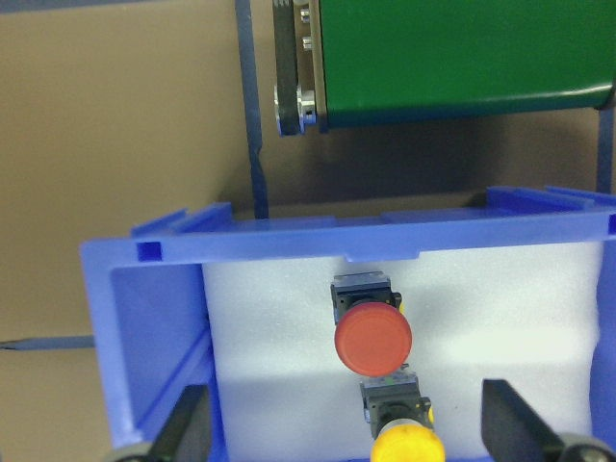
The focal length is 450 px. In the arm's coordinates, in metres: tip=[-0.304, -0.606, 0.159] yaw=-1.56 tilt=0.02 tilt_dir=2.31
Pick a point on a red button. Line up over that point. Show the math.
Red button: pixel (372, 332)
Spot straight below the gripper: (335, 323)
Error right in the image ≈ 0.019 m
Error up in the image ≈ -0.003 m
Image right, in the arm's axes = (cos(yaw), sin(yaw)) = (cos(-1.56), sin(-1.56)) = (0.011, -1.000)
Image up, in the arm's axes = (-sin(yaw), cos(yaw)) = (1.000, 0.011)
Move = error right × image right + error up × image up = 0.019 × (0.011, -1.000) + (-0.003) × (1.000, 0.011) = (-0.003, -0.019) m
Target = tip + move = (-0.304, -0.606) + (-0.003, -0.019) = (-0.307, -0.625) m
Distance to move = √((-0.003)² + (-0.019)²) = 0.019 m
Lined up before the move (within 0.02 m)? 0.019 < 0.02, so yes
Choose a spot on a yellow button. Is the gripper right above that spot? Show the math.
Yellow button: pixel (405, 443)
Spot straight below the gripper: (335, 323)
Error right in the image ≈ 0.034 m
Error up in the image ≈ -0.060 m
Image right, in the arm's axes = (cos(yaw), sin(yaw)) = (cos(-1.56), sin(-1.56)) = (0.011, -1.000)
Image up, in the arm's axes = (-sin(yaw), cos(yaw)) = (1.000, 0.011)
Move = error right × image right + error up × image up = 0.034 × (0.011, -1.000) + (-0.060) × (1.000, 0.011) = (-0.060, -0.035) m
Target = tip + move = (-0.304, -0.606) + (-0.060, -0.035) = (-0.364, -0.641) m
Distance to move = √((-0.060)² + (-0.035)²) = 0.069 m
Lined up (within 0.02 m)? 0.069 ≥ 0.02, so no
